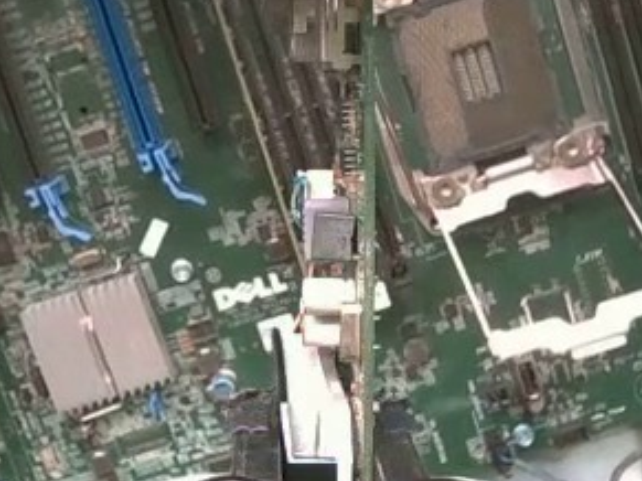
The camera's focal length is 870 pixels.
Length of the straight line joining the small finned heatsink @ (95, 345) and the CPU socket @ (482, 67)?
A: 7 inches B: 14 inches

A

For this image, determine the depth of the CPU socket @ (482, 67).
A: 6 inches B: 12 inches

B

distance camera the spot at (565, 329)
A: 19 inches B: 11 inches C: 6 inches

B

What's the depth to the small finned heatsink @ (95, 345)?
A: 12 inches B: 18 inches

A

Of the two, the spot at (440, 270) and the spot at (596, 347), which is closest to the camera?
A: the spot at (596, 347) B: the spot at (440, 270)

A

